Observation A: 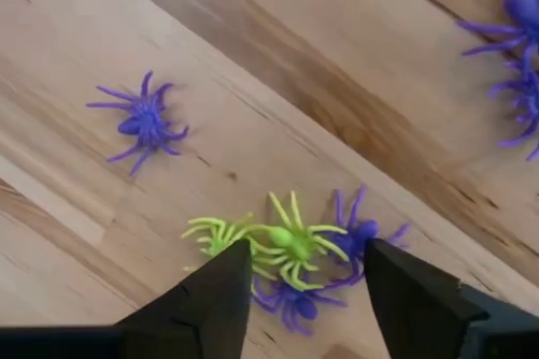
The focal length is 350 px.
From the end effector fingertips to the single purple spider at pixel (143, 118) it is 0.072 m.
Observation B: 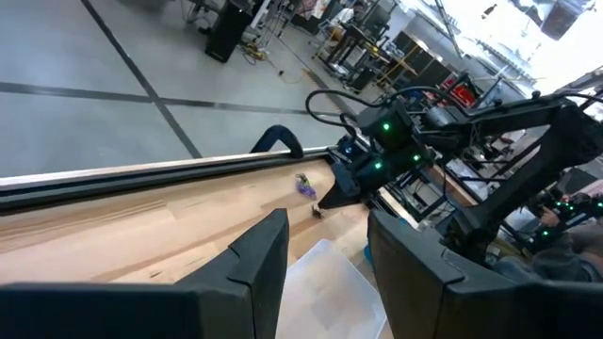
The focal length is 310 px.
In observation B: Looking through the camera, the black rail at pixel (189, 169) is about 0.441 m away.
